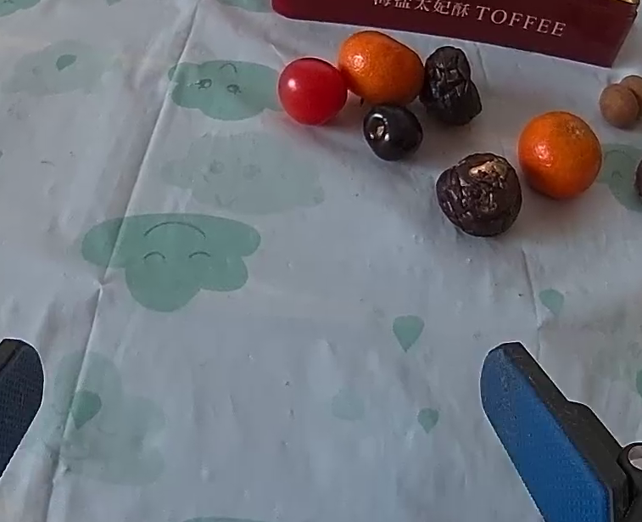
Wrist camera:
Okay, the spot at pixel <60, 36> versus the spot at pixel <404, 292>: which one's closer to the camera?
The spot at pixel <404, 292>

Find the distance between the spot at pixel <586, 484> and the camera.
~7.1 centimeters

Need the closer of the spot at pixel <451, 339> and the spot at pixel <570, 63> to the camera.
The spot at pixel <451, 339>

